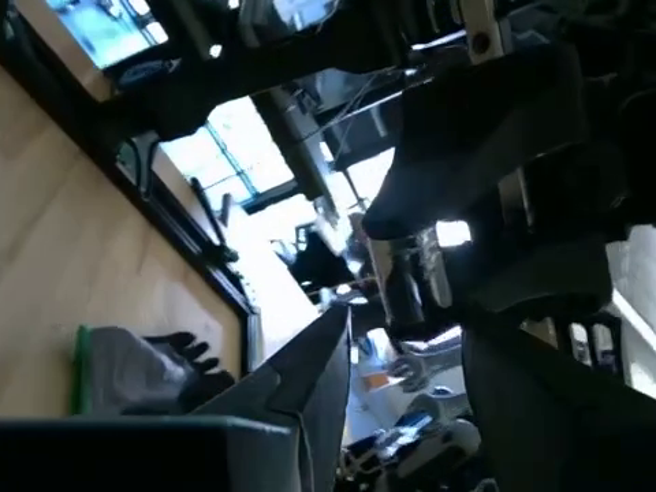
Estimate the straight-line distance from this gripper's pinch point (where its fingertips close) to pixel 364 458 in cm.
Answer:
35.4

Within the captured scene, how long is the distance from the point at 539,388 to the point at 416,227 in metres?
0.04

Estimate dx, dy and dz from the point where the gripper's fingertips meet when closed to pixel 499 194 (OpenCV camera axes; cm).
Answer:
(4.2, -3.8, 4.8)

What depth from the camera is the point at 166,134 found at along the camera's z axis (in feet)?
1.82

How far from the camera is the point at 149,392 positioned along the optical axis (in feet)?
1.48

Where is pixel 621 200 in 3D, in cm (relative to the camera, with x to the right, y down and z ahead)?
(10.2, -1.6, 14.5)

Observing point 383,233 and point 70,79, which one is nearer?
point 383,233

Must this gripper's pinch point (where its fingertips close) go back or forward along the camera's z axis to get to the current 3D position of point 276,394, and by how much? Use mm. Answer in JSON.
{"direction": "back", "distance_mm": 43}

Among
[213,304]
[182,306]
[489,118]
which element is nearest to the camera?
[489,118]

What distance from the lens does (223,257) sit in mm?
769

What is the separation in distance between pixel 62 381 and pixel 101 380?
3.0cm

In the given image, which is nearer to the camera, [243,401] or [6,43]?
[243,401]

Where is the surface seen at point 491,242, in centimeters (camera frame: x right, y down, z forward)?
(5.7, -0.1, 15.0)

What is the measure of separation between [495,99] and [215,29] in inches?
18.65

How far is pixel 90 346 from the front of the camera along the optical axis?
0.41 m

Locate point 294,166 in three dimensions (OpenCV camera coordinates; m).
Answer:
(-0.073, -0.180, 1.011)

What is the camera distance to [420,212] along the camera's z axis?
9.9 cm

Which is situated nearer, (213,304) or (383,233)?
(383,233)

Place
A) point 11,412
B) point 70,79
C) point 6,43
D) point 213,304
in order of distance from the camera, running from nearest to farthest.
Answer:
point 11,412 → point 6,43 → point 70,79 → point 213,304

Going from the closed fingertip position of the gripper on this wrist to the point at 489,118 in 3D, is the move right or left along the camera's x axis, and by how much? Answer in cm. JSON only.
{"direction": "right", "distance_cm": 2.8}

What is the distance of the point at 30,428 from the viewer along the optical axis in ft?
0.12

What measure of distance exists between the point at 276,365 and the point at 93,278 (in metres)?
0.47

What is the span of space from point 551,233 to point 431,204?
7.1cm

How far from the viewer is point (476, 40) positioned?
139 millimetres

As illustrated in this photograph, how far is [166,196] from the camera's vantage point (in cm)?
67.8

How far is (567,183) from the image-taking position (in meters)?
0.15

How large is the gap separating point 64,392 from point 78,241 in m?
0.16
